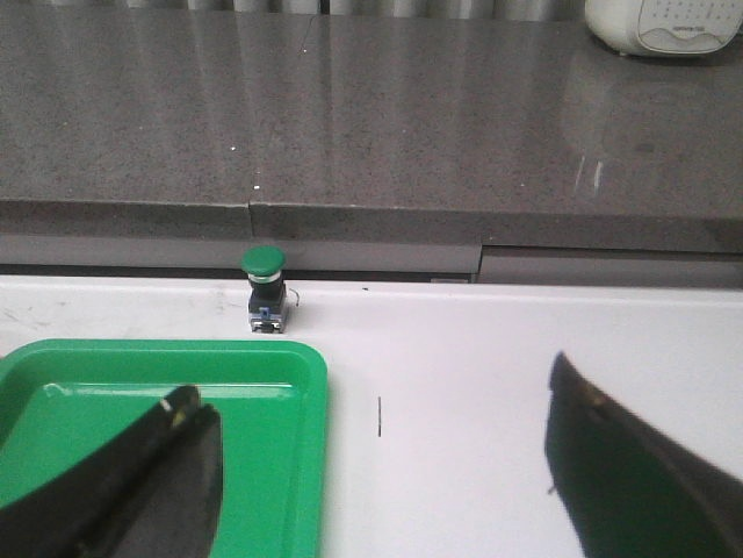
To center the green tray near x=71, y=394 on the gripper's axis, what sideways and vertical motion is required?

Left 246 millimeters; down 192 millimeters

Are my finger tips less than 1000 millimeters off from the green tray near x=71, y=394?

Yes

